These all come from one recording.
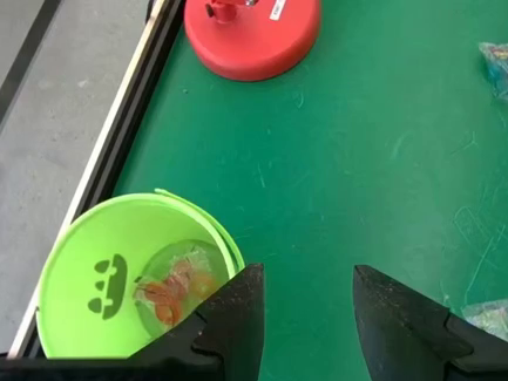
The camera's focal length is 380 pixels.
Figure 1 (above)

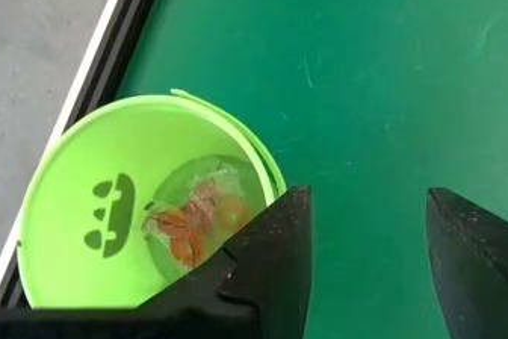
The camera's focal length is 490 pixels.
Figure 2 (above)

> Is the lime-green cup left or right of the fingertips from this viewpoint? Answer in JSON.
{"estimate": "left"}
